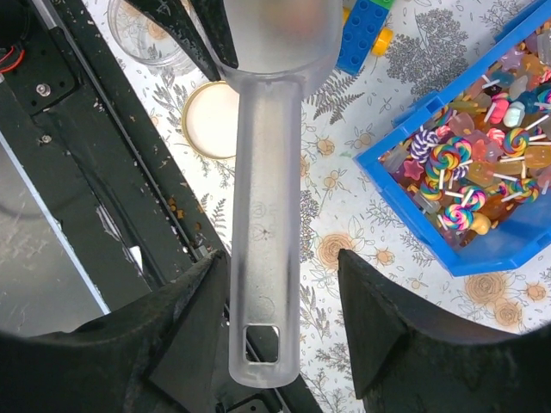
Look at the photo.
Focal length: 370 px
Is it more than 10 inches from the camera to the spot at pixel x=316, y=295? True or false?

true

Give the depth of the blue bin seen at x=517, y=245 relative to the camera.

Depth: 305 millimetres.

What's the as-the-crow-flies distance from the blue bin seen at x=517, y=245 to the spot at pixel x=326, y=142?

It's about 208 millimetres.

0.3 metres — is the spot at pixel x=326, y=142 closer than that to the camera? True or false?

false

